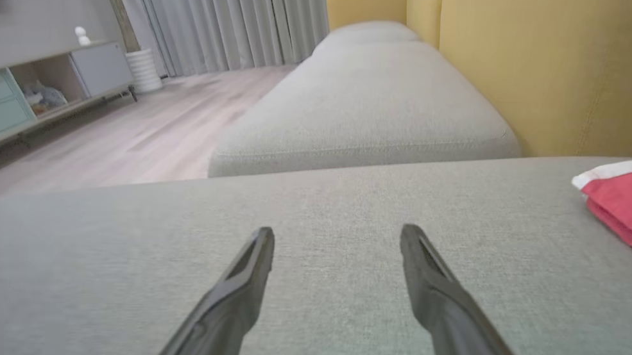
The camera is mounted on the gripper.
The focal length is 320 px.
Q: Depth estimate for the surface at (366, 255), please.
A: The depth is 0.221 meters.
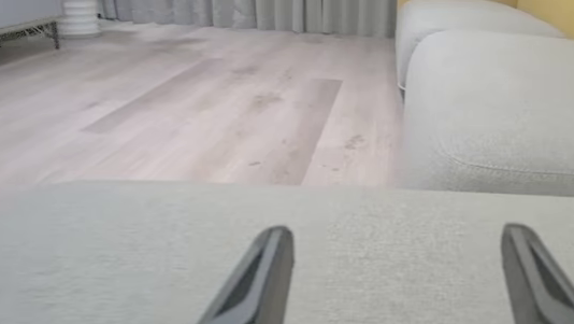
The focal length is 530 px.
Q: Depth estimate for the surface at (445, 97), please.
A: The depth is 0.849 meters.
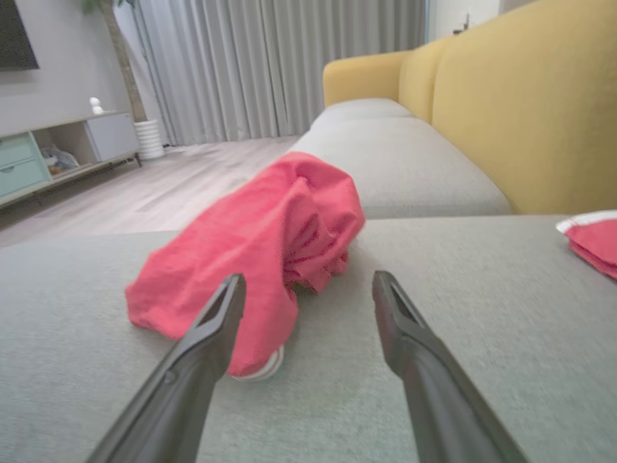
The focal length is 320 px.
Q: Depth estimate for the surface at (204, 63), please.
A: The depth is 3.500 meters.
